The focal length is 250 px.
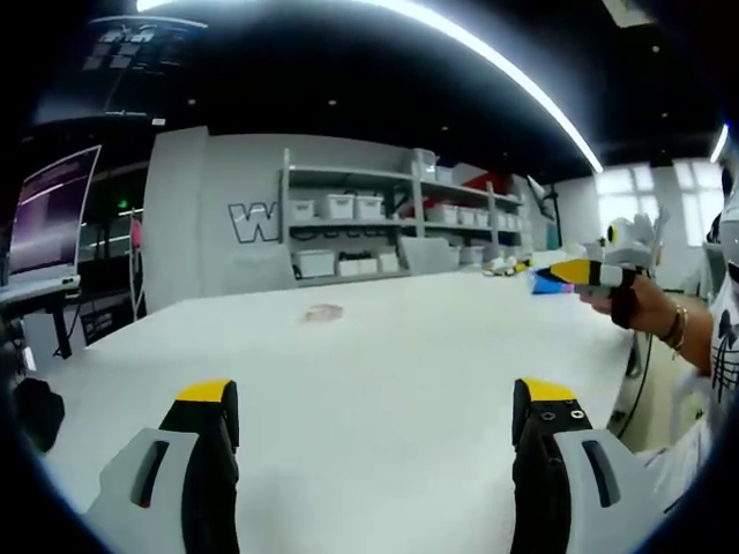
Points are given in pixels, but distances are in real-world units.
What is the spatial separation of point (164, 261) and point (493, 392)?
9.286 feet

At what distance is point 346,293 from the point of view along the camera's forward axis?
88.8 centimetres

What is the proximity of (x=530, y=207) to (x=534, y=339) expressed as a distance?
5576mm

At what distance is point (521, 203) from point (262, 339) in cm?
507.0

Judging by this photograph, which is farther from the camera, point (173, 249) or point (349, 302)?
point (173, 249)

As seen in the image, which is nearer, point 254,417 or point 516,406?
point 516,406

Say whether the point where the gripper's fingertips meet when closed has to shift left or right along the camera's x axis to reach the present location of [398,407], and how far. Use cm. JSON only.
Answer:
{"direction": "right", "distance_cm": 2.2}

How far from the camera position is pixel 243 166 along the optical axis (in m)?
2.465

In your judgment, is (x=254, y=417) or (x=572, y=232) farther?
(x=572, y=232)

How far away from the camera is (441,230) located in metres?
3.419

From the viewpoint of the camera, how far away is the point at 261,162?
258.0cm

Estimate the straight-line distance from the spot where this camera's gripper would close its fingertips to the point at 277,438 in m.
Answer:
0.092

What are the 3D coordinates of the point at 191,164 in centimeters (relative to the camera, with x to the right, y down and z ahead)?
(-203.7, -124.9, 193.6)

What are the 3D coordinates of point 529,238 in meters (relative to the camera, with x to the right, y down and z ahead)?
(3.266, -0.811, 4.374)

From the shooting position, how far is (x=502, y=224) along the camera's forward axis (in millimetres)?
3678

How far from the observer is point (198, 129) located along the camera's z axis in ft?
6.321

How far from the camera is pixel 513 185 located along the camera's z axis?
4.344m

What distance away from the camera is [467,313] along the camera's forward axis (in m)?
0.465

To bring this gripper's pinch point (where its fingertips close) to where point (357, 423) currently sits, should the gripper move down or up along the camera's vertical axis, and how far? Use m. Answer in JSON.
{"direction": "down", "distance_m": 0.059}

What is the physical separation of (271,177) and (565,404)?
319.0 centimetres

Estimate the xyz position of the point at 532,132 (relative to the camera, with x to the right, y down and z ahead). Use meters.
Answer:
(2.604, -2.377, 2.865)

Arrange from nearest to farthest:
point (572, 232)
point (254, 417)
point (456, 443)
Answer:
point (456, 443) < point (254, 417) < point (572, 232)

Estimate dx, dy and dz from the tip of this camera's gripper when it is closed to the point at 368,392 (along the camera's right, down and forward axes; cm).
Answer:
(-0.2, 5.5, 8.1)

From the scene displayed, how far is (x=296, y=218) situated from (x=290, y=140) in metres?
1.309

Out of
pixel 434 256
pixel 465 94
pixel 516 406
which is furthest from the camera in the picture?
pixel 465 94

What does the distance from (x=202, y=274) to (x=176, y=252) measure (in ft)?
1.402

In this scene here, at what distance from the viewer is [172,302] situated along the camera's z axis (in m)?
1.901
